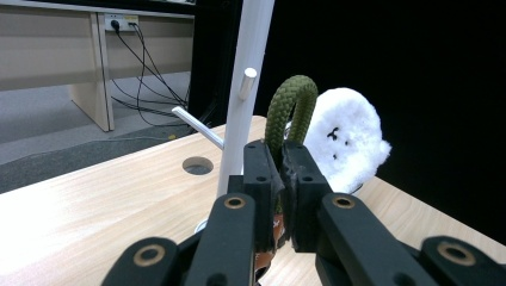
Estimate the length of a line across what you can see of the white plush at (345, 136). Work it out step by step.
Actual span ≈ 12.4 cm
Edges: (321, 96), (370, 177)
Apparent span = √((370 - 321)² + (177 - 96)²) = 95 px
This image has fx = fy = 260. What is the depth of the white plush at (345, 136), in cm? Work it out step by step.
Depth = focal length × actual span / apparent span = 260 × 12.4 / 95 = 33.9 cm
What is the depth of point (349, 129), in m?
0.33
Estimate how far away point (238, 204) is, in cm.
7.3
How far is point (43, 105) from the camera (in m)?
1.70
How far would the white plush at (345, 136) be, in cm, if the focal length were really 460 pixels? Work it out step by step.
Depth = focal length × actual span / apparent span = 460 × 12.4 / 95 = 60.0 cm
